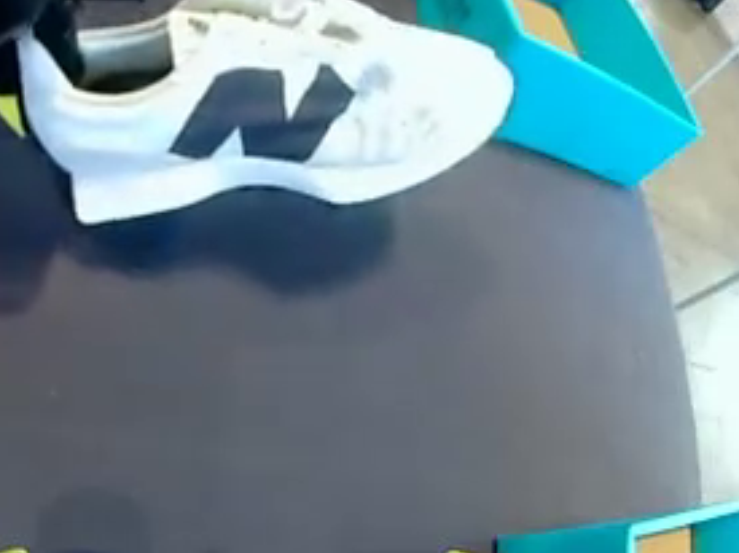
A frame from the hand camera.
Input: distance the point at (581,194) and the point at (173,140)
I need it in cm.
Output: 51.2
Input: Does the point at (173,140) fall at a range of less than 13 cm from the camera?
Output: No
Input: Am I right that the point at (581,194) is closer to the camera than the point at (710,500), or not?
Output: Yes
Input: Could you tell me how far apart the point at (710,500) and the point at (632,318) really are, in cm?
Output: 173.0
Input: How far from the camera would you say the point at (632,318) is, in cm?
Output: 60.3
